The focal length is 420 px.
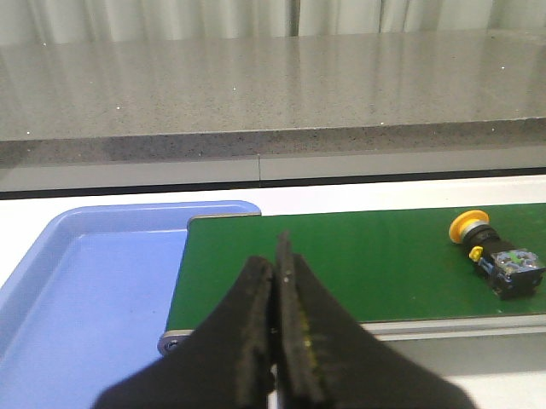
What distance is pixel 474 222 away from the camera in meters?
0.378

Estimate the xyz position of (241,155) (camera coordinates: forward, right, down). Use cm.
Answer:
(60.2, -4.7, -4.3)

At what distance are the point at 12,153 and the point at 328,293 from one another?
62.5 cm

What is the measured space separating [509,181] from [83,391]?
59.5cm

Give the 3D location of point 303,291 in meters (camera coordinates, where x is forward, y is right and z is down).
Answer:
(0.091, 0.006, 0.023)

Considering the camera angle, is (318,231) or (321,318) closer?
(321,318)

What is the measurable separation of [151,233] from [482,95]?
0.538 m

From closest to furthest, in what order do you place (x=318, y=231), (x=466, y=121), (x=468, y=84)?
(x=318, y=231), (x=466, y=121), (x=468, y=84)

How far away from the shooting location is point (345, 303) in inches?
13.47

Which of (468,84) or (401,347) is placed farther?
(468,84)

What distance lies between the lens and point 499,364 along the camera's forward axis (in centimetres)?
37.0

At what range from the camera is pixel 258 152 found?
601mm

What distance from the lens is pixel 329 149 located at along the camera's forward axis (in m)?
0.603

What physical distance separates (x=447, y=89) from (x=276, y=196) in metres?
0.343

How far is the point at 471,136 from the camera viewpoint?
0.595 m

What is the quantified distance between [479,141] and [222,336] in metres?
0.612

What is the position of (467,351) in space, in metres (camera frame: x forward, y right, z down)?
(0.381, 0.174, 0.150)

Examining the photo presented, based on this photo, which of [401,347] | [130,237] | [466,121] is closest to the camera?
[401,347]

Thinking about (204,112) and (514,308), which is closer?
(514,308)

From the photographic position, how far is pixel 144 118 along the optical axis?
62.6 cm

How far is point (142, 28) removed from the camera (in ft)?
3.419

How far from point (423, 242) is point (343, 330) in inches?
13.93

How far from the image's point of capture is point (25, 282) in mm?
439
